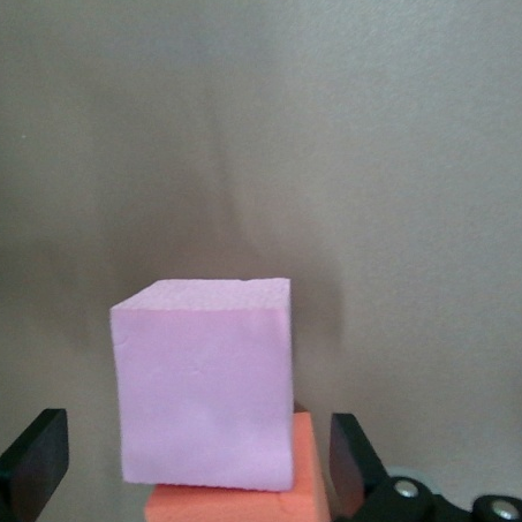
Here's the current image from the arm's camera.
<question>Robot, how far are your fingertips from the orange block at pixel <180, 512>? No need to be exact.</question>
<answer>1 inch</answer>
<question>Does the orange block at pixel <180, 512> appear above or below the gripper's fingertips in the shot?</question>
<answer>below</answer>
